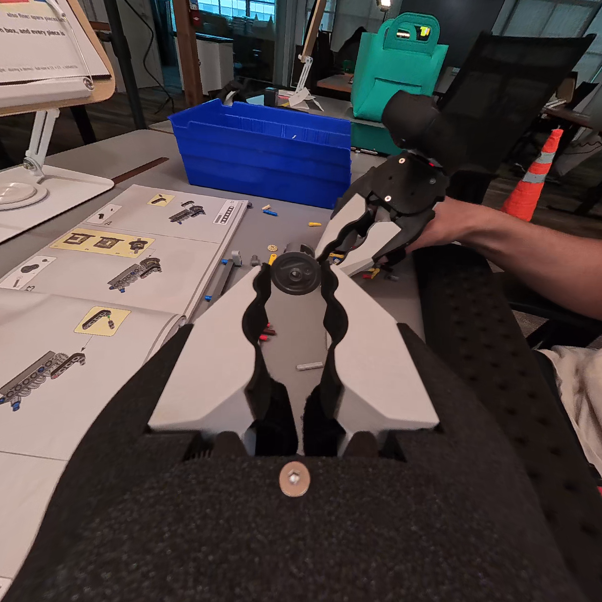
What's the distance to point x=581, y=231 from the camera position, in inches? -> 91.9 inches
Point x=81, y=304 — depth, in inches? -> 9.2 inches
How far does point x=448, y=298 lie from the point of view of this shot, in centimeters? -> 29.3 centimeters
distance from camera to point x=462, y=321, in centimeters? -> 26.9 centimeters
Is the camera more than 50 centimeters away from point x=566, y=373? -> no
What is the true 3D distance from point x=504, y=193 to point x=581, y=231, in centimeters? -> 82.5 centimeters
